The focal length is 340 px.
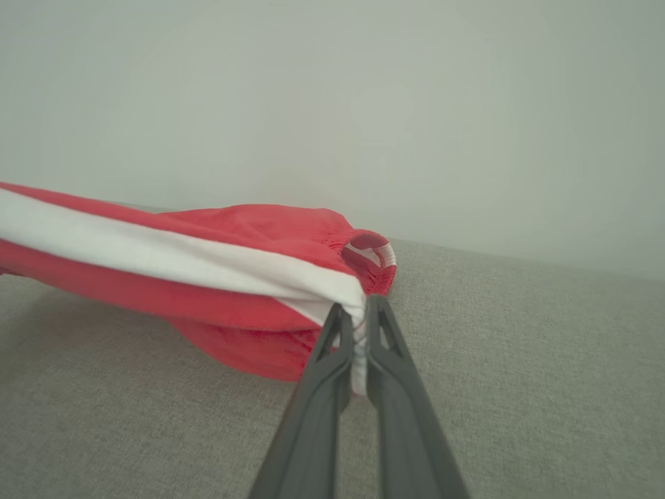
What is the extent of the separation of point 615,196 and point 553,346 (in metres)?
0.307

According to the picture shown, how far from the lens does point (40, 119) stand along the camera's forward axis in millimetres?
678

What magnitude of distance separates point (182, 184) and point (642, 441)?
0.680 metres

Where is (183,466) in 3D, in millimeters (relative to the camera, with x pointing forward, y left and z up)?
(156, 71, -103)

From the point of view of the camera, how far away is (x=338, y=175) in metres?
0.522

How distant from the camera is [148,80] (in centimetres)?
55.8

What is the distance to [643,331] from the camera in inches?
8.75

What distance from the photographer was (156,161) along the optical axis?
24.82 inches

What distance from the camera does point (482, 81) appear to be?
40.3 cm

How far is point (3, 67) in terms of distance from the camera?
643 mm

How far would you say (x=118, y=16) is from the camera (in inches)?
20.68

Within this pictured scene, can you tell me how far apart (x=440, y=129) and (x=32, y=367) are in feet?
1.510

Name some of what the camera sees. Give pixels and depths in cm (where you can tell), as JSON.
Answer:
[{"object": "pale wall", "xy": [355, 104], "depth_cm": 46.6}, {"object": "garment", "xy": [188, 276]}]

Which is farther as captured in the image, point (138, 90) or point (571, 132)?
point (138, 90)

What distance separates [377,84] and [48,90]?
0.597 meters

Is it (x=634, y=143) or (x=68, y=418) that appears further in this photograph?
(x=634, y=143)

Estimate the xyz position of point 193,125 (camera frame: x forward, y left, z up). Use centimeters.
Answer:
(56.9, 22.0, 19.5)

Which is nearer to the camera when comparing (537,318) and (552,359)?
(552,359)
